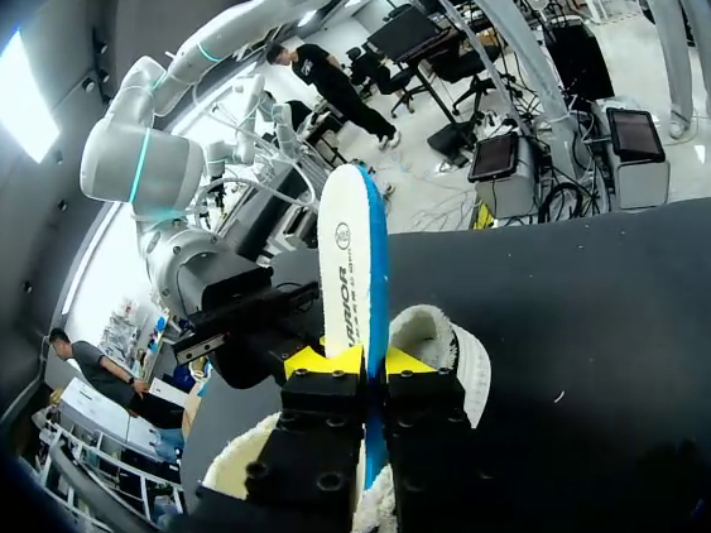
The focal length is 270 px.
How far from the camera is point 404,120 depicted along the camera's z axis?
274.1 centimetres

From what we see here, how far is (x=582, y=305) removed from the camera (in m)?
0.124

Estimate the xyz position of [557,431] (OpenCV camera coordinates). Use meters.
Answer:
(0.112, 0.098, 0.097)

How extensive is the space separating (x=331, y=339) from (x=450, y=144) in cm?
190.3

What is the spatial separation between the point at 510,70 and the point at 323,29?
14.590 feet

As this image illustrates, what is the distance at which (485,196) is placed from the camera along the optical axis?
89.6cm

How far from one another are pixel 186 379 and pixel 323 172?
11.770 ft

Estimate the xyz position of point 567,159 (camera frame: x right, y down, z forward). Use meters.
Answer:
(0.783, -0.388, 0.698)

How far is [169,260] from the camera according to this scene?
210 millimetres

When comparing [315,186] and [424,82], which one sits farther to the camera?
[315,186]

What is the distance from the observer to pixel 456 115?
1922mm

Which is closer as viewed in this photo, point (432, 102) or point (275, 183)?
point (275, 183)

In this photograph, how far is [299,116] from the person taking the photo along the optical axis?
6.810 ft

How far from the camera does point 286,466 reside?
5.2cm

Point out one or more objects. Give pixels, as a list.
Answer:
- shoe (455,351)

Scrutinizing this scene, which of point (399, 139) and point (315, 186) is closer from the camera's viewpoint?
point (315, 186)

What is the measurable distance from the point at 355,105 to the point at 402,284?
2657mm

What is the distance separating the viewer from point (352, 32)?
4.026 m
